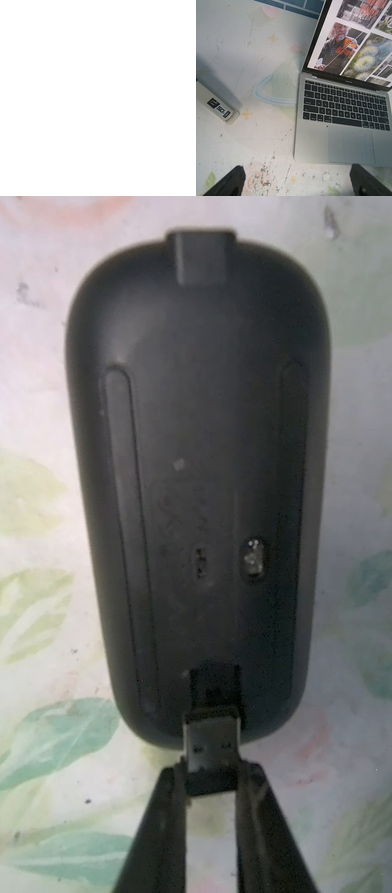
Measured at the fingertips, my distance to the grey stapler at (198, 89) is 22.5cm.
